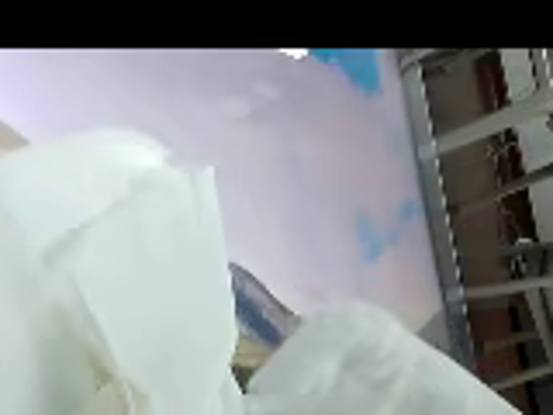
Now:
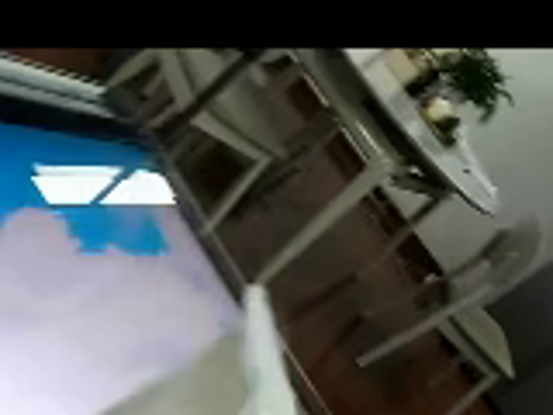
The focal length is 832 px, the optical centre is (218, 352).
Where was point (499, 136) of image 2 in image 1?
out of view
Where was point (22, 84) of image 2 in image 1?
out of view
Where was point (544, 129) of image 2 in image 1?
out of view
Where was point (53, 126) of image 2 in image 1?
out of view
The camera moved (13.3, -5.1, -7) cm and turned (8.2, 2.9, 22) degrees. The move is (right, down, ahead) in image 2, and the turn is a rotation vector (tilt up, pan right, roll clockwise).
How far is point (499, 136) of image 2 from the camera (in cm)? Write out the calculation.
Same point in image 1: out of view, so can't triangulate
Depth ≈ 459.3 cm
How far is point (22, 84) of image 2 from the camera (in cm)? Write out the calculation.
Same point in image 1: out of view, so can't triangulate
Depth ≈ 114.9 cm
